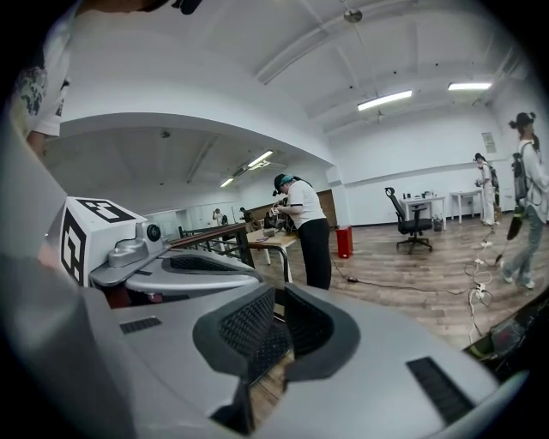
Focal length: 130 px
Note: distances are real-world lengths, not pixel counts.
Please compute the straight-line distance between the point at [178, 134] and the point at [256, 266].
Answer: 396.4 cm
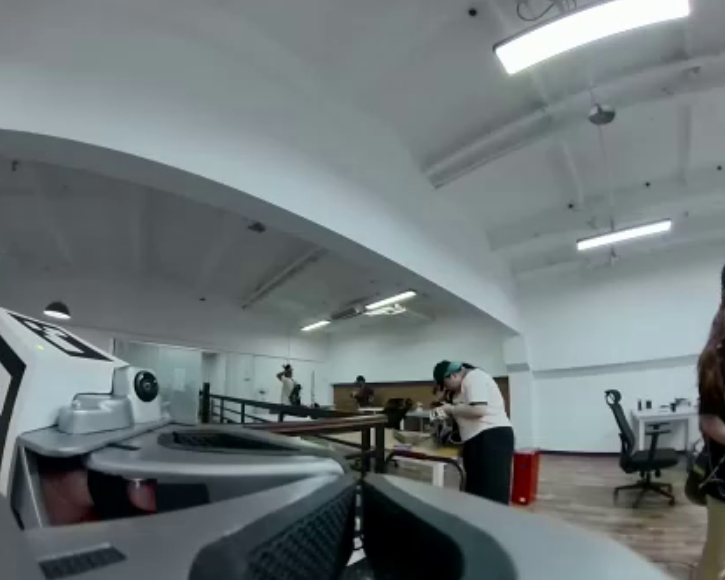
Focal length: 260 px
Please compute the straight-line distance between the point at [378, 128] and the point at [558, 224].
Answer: 278.9 cm
